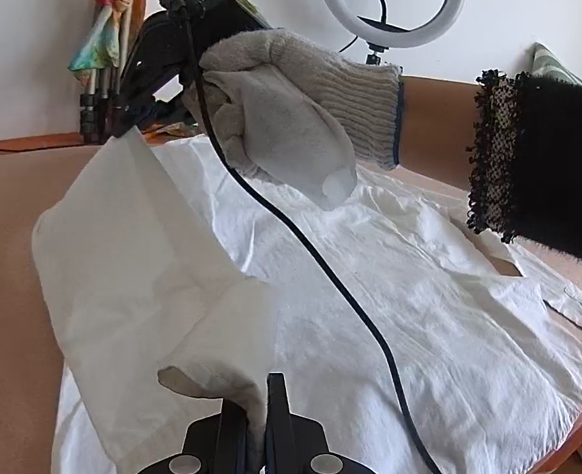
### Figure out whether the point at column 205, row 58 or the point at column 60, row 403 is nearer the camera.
Pretty sure it's the point at column 60, row 403.

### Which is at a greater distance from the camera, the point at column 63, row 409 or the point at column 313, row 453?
The point at column 63, row 409 is more distant.

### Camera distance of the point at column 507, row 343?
The depth is 30.9 centimeters.

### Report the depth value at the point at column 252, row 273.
That's 32.5 centimeters.

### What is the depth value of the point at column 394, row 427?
Maybe 20.9 centimeters.

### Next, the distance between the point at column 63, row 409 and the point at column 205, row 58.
Close to 23.1 centimeters.

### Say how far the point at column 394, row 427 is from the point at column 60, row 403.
They're about 18.8 centimeters apart.

